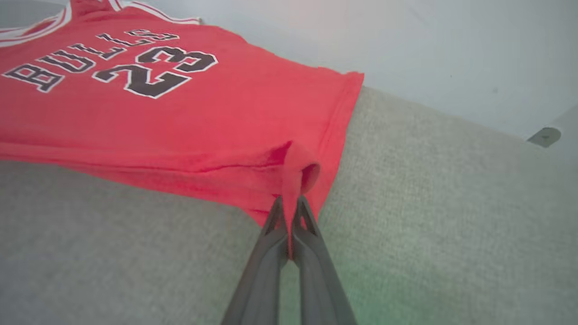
Prompt: Which of the surface at <107, 222> and the surface at <72, 73> is at the greater distance from the camera? Answer in a sentence.
Response: The surface at <72, 73> is farther.

Prompt: Check if the surface at <446, 122> is closer to camera than the surface at <344, 152>. True or false?
Response: False.

Prompt: What depth would a depth sensor at the camera report for the surface at <49, 263>? Tell me briefly.
Response: 11.9 centimetres or so.

Prompt: Estimate the camera's range to the surface at <216, 133>. Tell me briefly.
Response: Maybe 15.7 centimetres.

Prompt: Depth reading at the surface at <422, 155>? Answer in a sentence.
Response: The camera is 17.7 centimetres from the surface at <422, 155>.

Prompt: How far off is the surface at <216, 133> from the surface at <446, 122>? Tell me briefly.
Response: Approximately 20.8 centimetres.

